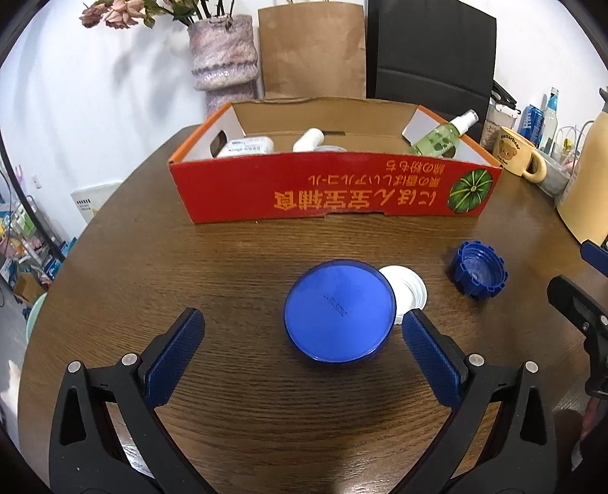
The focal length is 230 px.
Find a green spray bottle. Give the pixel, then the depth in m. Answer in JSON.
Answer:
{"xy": [443, 134], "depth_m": 0.228}

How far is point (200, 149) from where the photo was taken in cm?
21.4

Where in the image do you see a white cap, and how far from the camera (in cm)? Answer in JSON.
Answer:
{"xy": [407, 291], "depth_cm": 14.2}

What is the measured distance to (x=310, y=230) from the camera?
205mm

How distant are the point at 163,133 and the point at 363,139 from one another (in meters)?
0.516

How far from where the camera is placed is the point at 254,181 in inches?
7.11

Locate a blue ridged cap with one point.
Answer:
(478, 274)

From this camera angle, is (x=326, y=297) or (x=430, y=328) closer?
(x=430, y=328)

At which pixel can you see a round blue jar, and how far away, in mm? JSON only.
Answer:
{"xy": [339, 310], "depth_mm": 125}

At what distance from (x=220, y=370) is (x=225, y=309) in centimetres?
4.5

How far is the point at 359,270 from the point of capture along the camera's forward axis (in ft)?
0.461

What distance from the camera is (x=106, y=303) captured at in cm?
14.9

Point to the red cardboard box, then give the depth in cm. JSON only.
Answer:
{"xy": [334, 189], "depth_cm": 19.0}

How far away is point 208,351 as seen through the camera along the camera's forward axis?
5.13 inches

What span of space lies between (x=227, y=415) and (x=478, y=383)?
0.126 meters

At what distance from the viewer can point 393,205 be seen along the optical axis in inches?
8.04

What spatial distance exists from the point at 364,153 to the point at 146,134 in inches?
25.08

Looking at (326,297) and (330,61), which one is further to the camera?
(330,61)

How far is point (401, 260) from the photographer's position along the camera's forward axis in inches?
7.06

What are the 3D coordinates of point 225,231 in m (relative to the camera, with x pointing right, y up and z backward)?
(-0.070, 0.008, -0.207)

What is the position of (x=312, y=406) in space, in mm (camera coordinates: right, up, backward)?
(5, -93, -108)

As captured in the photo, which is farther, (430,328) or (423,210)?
(423,210)
